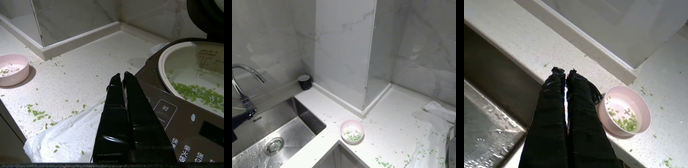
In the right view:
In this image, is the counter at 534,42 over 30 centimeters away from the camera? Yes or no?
Yes

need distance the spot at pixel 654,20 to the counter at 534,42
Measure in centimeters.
Between the spot at pixel 654,20 and the counter at 534,42, the distance is 27.9 centimeters.

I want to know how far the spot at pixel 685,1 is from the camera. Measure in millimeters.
The range from the camera to the spot at pixel 685,1 is 478 millimeters.

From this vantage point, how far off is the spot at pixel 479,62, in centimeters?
The spot at pixel 479,62 appears at a camera distance of 59.6 centimeters.

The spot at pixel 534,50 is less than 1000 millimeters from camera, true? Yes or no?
Yes

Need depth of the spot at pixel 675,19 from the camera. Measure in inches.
Measured from the camera, the spot at pixel 675,19 is 19.9 inches away.

